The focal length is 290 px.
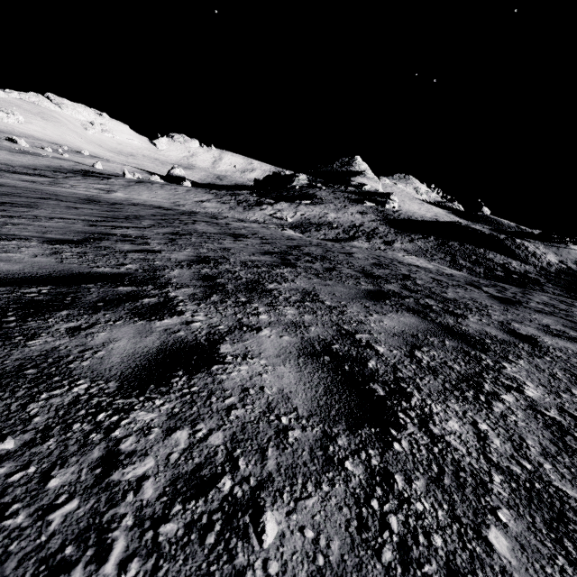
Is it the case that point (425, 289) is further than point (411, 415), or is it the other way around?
point (425, 289)

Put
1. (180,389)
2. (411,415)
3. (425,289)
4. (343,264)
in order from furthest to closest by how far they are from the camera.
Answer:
(343,264), (425,289), (411,415), (180,389)

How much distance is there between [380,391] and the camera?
171 centimetres

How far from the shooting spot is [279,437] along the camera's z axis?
3.91 ft

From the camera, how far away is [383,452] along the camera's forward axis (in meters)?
1.22

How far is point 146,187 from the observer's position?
31.8 m

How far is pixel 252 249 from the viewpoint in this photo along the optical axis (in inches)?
331

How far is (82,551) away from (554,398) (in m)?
2.75

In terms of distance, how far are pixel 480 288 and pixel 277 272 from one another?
23.1 feet

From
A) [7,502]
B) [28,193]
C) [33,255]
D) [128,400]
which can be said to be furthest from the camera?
[28,193]

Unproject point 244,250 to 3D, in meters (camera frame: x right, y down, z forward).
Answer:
(-1.20, -1.05, 7.89)

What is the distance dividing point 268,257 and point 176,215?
437 inches

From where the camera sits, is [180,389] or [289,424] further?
[180,389]

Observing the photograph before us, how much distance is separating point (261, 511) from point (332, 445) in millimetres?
418

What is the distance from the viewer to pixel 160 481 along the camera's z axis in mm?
909

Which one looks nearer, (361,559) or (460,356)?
(361,559)

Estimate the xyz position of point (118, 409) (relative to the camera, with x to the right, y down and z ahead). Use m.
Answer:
(-0.70, 0.50, 1.19)

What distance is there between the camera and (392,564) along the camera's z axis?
0.79 metres

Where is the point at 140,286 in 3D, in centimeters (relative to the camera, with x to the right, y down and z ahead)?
(-153, -2, 297)

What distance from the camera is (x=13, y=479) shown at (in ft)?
2.75

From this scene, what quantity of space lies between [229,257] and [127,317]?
419 cm

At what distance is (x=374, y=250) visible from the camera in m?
20.3

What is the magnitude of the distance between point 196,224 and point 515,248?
94.2ft
